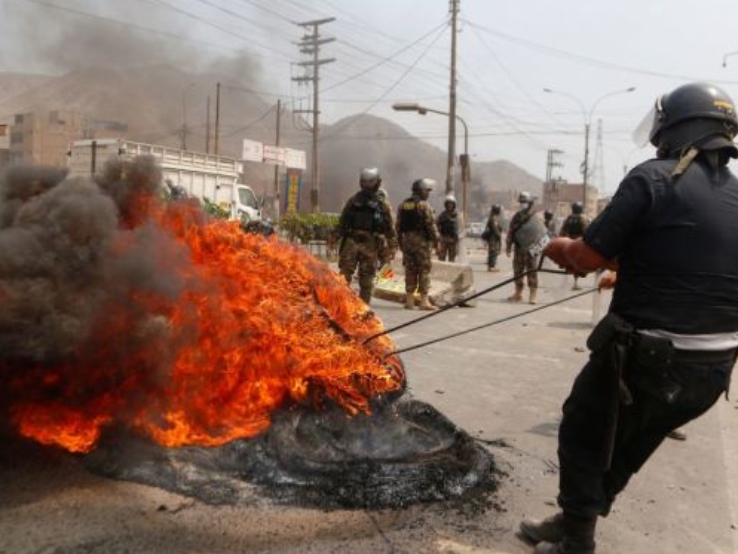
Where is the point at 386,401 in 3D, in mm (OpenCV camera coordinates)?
(105, 753, 3989)

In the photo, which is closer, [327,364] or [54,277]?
[54,277]

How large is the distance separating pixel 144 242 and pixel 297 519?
157 centimetres

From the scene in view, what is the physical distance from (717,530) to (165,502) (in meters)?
2.84

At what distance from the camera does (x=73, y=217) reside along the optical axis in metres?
3.06

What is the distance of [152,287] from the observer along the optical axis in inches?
128

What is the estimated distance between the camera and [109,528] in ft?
9.62

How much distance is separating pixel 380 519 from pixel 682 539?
4.96 ft

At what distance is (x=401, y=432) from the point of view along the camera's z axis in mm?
3913

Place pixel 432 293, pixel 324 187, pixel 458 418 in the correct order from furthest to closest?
1. pixel 324 187
2. pixel 432 293
3. pixel 458 418

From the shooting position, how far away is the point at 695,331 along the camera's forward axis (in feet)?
8.68

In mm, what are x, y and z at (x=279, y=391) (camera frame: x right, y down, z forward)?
(-517, 662, 3791)

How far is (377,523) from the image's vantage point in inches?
126

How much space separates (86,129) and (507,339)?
53339 mm

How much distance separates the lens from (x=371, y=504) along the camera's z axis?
3.38m

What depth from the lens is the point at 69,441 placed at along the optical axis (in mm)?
3479

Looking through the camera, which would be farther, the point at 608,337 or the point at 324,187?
the point at 324,187

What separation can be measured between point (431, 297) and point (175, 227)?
26.2ft

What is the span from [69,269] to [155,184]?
778 mm

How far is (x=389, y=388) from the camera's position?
4.03 m

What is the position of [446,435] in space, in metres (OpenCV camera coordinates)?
(0.47, 0.97, 4.05)

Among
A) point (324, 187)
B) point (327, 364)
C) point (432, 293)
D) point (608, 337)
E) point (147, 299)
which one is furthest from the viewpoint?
point (324, 187)

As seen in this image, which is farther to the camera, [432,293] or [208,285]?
[432,293]
